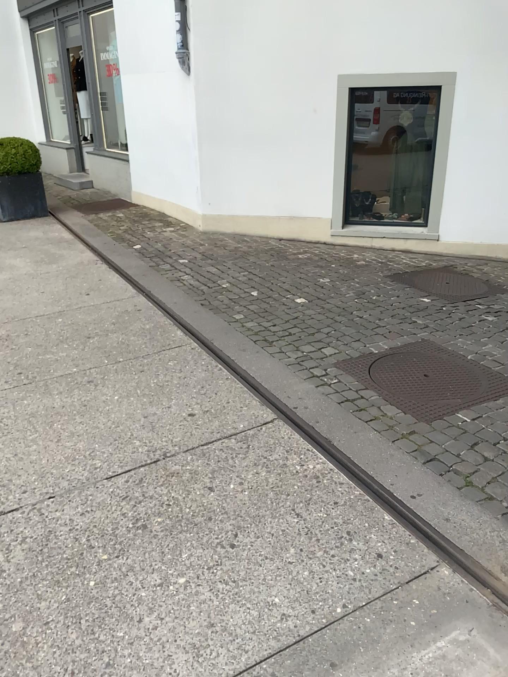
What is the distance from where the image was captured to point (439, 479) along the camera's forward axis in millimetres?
2436

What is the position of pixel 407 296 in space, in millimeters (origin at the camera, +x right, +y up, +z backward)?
(1294, 292, -4734)

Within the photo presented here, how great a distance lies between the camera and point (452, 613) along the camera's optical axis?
1.81 m

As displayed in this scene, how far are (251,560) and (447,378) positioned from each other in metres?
1.82

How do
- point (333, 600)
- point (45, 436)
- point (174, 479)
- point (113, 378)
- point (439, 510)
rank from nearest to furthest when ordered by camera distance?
point (333, 600)
point (439, 510)
point (174, 479)
point (45, 436)
point (113, 378)

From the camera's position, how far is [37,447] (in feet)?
9.06

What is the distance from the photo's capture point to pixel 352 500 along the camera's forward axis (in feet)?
7.62

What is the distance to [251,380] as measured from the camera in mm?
3307

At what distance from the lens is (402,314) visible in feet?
14.2

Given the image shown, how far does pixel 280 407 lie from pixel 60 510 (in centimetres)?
122

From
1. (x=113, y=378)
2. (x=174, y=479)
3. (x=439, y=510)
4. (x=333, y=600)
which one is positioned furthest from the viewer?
(x=113, y=378)

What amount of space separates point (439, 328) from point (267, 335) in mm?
1262

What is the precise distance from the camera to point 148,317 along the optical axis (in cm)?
422

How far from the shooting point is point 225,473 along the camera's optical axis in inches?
99.3

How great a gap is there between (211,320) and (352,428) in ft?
5.40

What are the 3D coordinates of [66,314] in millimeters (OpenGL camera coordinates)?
(-1427, 125, -4320)

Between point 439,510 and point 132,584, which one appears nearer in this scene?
point 132,584

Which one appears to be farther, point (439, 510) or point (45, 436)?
point (45, 436)

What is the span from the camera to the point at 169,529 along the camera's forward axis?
2211 mm

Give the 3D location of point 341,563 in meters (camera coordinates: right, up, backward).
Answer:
(0.32, -0.83, -2.02)

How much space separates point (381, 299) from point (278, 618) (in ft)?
10.6

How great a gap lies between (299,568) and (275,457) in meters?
0.67
